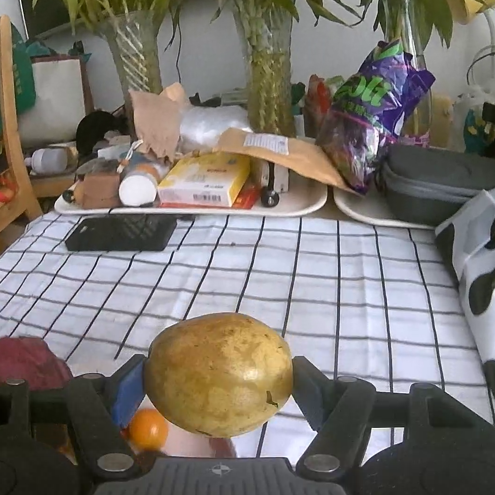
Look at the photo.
Q1. Please report the distance between the lens and the yellow-brown fruit at pixel (220, 373). In cm, please. Roughly is fine. Answer in JSON.
A1. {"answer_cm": 11}

Q2. What's the grasp width for the yellow-brown fruit at pixel (220, 373) (cm)? Roughly is fine. Answer in JSON.
A2. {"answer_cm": 5}

Q3. From where this photo was taken, how far away is the red fruit at pixel (13, 366) (cm)? Roughly is fine. Answer in JSON.
A3. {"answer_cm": 15}

Q4. So how far away from us is the grey case in this picture (cm)? Roughly is fine. Answer in JSON.
A4. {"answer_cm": 33}

Q5. In terms of depth, which comes first from the camera: the small orange fruit at pixel (147, 430) or the wooden chair? Answer in JSON.
A5. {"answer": "small orange fruit"}

